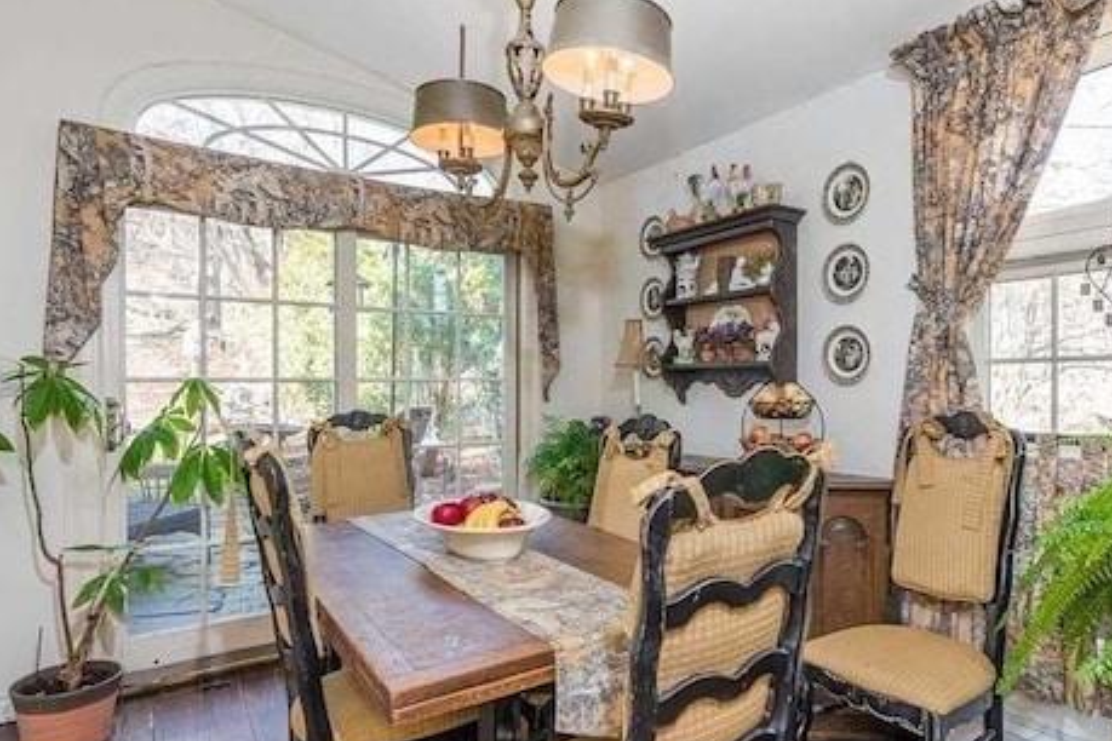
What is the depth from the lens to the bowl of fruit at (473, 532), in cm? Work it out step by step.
Edge pixels: (414, 518), (550, 518)
Physical size across the line of sight ~ 38.7 cm
Size in the image = 550 - 414 = 136 px
Focal length ~ 700 px
Distance from the camera = focal length * physical size / size in the image = 700 * 38.7 / 136 = 199.2 cm
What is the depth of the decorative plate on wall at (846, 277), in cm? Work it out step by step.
Edge pixels: (846, 243), (846, 303)
Physical size across the line of sight ~ 25.3 cm
Size in the image = 303 - 243 = 60 px
Distance from the camera = focal length * physical size / size in the image = 700 * 25.3 / 60 = 295.2 cm
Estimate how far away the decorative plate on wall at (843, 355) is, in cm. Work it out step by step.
Edge pixels: (845, 325), (845, 386)
Physical size across the line of sight ~ 25.8 cm
Size in the image = 386 - 325 = 61 px
Distance from the camera = focal length * physical size / size in the image = 700 * 25.8 / 61 = 296.1 cm
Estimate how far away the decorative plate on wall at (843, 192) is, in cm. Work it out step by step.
Edge pixels: (846, 161), (846, 224)
Physical size across the line of sight ~ 26.3 cm
Size in the image = 224 - 161 = 63 px
Distance from the camera = focal length * physical size / size in the image = 700 * 26.3 / 63 = 292.2 cm
